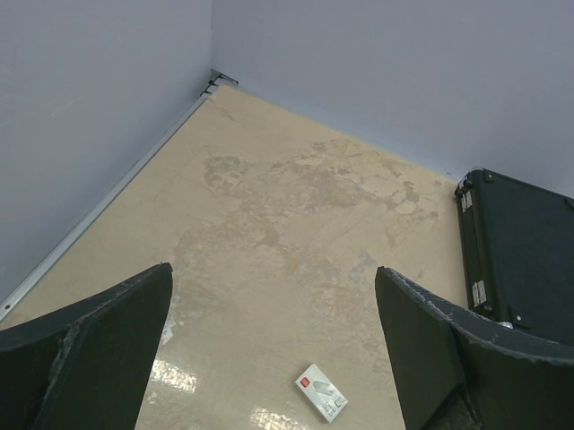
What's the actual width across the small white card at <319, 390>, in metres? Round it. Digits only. 0.03
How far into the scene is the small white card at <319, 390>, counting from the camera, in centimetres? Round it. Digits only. 37
